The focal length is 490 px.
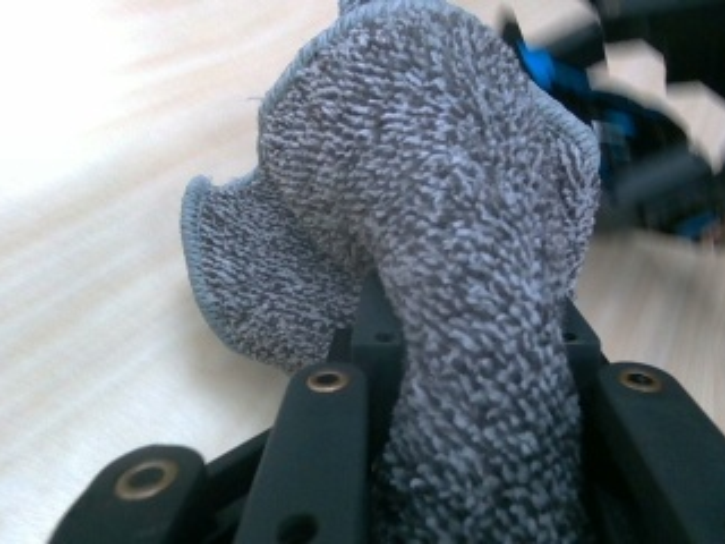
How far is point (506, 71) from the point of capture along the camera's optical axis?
0.297 feet

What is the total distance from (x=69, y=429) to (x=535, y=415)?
0.424 ft

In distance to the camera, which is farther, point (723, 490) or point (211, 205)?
point (211, 205)

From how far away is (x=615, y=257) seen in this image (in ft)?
0.808

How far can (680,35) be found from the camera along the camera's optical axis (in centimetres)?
17.6

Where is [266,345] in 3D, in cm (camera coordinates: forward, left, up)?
(12.6, 2.4, -1.8)

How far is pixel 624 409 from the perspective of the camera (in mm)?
62

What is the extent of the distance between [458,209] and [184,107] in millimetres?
174

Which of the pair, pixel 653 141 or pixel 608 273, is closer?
pixel 653 141

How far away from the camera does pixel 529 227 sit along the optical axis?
81 mm

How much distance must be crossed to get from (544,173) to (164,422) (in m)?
0.125

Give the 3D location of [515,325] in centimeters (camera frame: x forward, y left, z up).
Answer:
(7.2, -2.3, -0.8)

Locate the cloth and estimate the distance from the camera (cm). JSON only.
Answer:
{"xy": [436, 191], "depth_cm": 8.2}

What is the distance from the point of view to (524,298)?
74mm

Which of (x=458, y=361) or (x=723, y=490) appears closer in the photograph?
(x=723, y=490)

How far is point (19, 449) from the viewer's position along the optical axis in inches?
5.34

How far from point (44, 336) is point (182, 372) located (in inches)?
1.57

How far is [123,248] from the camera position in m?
0.174
